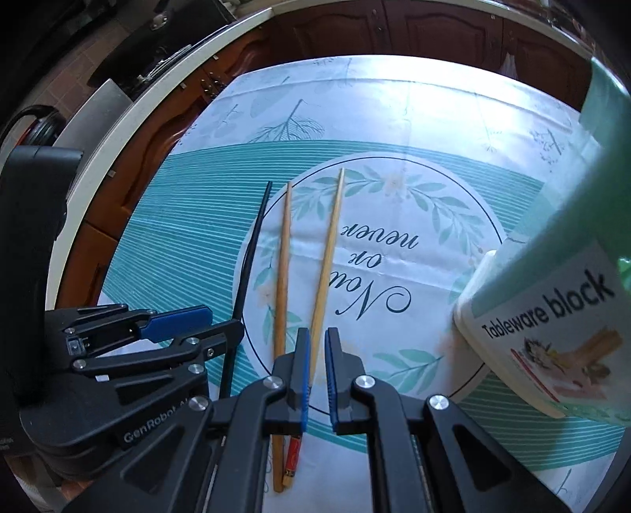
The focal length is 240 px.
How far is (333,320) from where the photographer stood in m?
0.149

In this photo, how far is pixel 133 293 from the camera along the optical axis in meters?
0.218

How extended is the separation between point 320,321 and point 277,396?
78 millimetres

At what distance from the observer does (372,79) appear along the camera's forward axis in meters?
0.232

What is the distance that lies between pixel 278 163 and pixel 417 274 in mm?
160

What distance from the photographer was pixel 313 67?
0.284 metres

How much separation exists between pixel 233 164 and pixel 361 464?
0.289 m

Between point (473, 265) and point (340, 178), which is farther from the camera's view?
point (340, 178)

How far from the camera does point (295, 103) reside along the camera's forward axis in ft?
0.813

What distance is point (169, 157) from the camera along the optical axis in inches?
11.77

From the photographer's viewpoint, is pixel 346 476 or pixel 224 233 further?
pixel 224 233

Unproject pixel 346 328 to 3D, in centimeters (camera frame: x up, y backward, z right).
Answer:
(-3.4, -14.5, 1.7)

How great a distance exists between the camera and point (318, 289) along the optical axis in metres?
0.156

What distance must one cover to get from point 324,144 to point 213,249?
139mm

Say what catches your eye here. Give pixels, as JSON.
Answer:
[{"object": "mint-green plastic tableware holder", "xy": [552, 316]}]

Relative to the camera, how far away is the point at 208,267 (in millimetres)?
193

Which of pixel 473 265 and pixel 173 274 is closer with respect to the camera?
pixel 473 265

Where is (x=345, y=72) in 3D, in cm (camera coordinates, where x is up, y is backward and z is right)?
(28.3, -25.4, 3.9)
